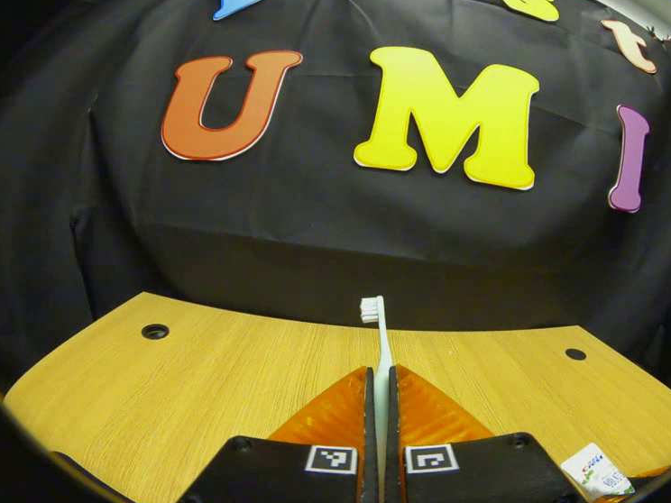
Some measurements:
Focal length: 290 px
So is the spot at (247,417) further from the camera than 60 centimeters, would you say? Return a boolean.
False
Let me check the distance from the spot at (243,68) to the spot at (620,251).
92.4 centimeters.
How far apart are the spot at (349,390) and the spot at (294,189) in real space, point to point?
39.9 centimeters.
